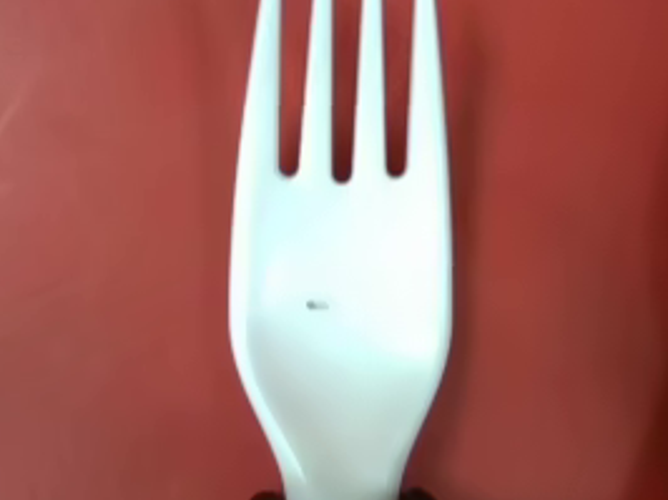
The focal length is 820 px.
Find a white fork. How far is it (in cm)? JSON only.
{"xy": [337, 244], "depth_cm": 9.2}
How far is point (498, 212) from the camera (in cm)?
9.7
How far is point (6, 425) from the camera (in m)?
0.098
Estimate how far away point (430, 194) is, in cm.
9.1
